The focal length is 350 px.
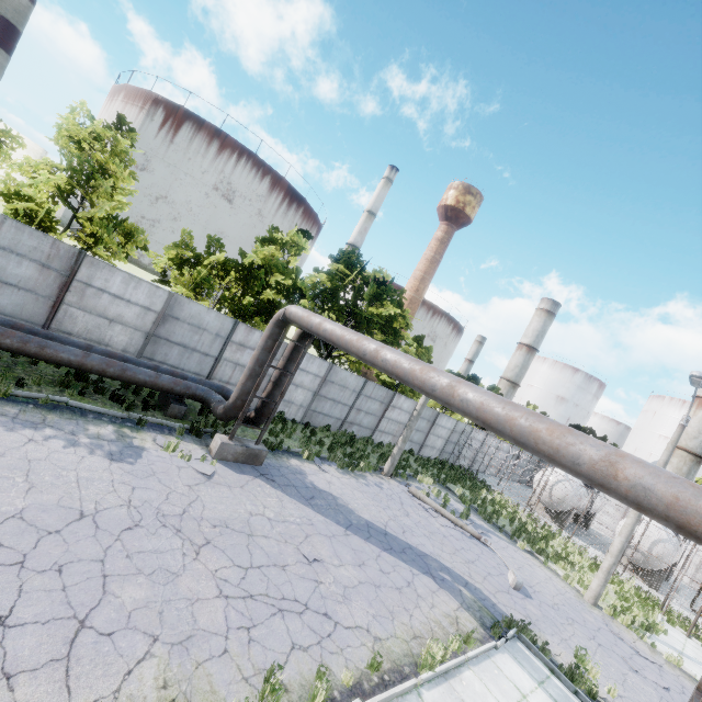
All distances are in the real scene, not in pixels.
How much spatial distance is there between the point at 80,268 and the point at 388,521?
45.1 ft

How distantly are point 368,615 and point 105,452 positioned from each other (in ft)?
23.5

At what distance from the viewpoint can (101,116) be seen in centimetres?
7138

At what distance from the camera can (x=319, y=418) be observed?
2002cm

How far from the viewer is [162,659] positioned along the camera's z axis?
15.8 feet

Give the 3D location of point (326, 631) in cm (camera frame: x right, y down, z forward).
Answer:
(-47, 530, 664)

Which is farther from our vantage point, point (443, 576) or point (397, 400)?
point (397, 400)

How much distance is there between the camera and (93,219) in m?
14.3

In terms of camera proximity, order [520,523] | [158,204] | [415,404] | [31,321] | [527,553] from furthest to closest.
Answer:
[158,204] → [415,404] → [520,523] → [527,553] → [31,321]

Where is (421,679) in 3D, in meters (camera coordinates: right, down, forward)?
(1.31, 6.07, 6.48)

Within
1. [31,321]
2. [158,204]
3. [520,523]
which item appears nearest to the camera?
[31,321]

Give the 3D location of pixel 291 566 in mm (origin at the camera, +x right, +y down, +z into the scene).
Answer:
(-1343, 4841, 7883)

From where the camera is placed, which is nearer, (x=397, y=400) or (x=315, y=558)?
(x=315, y=558)

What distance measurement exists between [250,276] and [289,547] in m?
13.2

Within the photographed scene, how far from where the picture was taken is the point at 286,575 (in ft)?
24.8

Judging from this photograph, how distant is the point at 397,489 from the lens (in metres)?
16.7

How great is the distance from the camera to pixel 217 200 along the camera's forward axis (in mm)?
69500

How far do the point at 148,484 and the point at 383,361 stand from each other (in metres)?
6.16

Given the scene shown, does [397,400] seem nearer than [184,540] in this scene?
No

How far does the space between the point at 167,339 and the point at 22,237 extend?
524cm

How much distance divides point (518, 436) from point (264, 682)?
516 cm

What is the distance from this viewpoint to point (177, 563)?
645 cm

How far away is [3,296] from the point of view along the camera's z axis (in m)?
11.0
